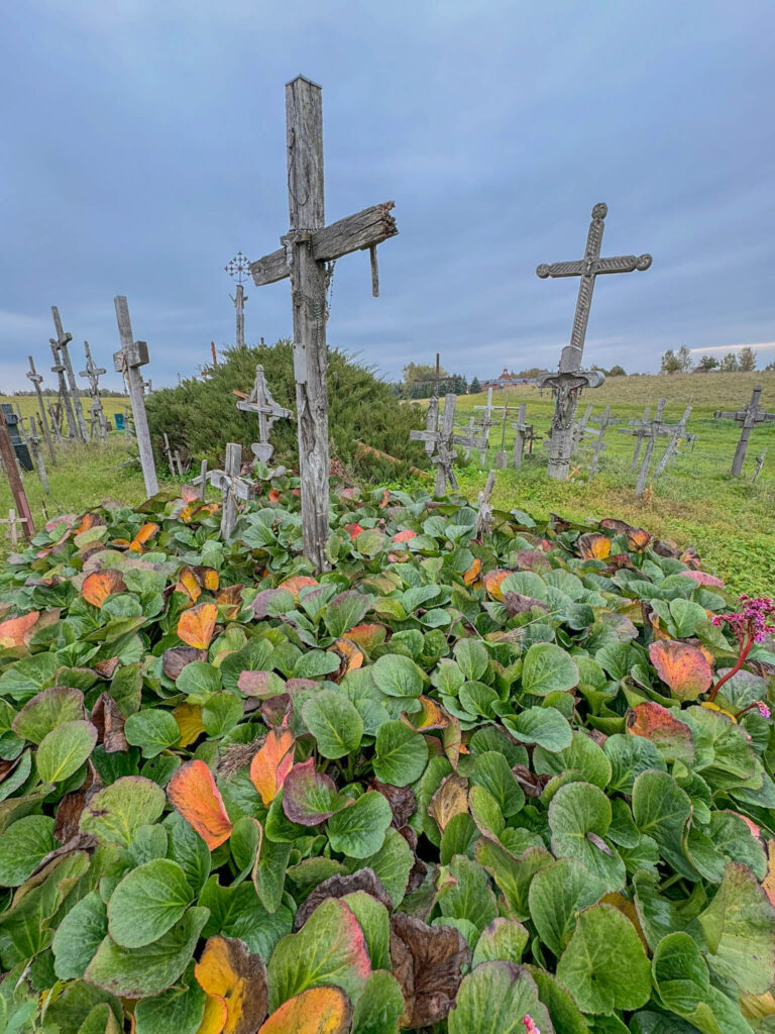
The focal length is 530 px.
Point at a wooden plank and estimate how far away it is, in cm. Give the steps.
Position in the image: (334, 242)
Opposite edges: (251, 275), (394, 218)
Span in pixels = √((394 - 251)² + (275 - 218)²) = 154 px
Actual span ≈ 47.3 cm
Depth = focal length × actual span / span in pixels = 530 × 47.3 / 154 = 162.8 cm
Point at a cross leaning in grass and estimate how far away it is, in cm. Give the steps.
Position in the image: (312, 291)
Opposite edges: (308, 80), (316, 567)
Span in pixels = √((316 - 308)² + (567 - 80)²) = 487 px
Actual span ≈ 162.9 cm
Depth = focal length × actual span / span in pixels = 530 × 162.9 / 487 = 177.3 cm
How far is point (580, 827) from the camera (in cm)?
87.1
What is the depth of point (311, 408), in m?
1.84
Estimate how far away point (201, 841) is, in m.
0.85
